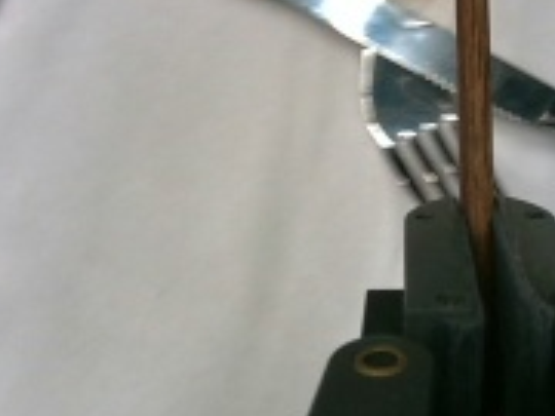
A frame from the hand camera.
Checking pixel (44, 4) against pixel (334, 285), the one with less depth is pixel (334, 285).
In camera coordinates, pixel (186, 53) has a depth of 0.202 m.
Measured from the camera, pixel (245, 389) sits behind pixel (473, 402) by 0.098 m.
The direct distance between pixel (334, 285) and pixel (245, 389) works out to 0.034 m.
